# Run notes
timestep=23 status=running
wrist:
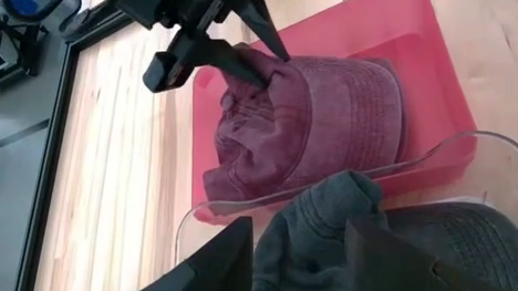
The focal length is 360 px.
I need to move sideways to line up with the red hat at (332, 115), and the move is 44 mm to the right.
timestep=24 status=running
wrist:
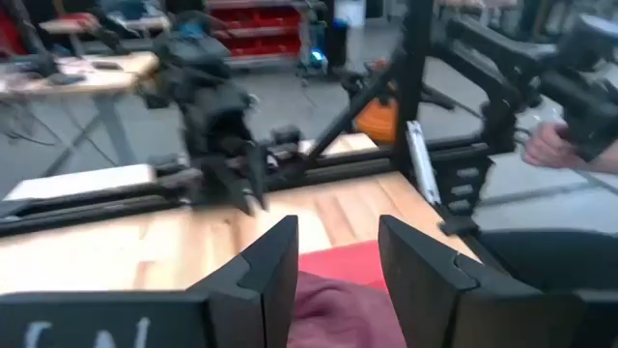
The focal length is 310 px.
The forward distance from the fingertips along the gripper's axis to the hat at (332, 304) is 127 mm.
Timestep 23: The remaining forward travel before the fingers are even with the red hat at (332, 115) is 210 mm.
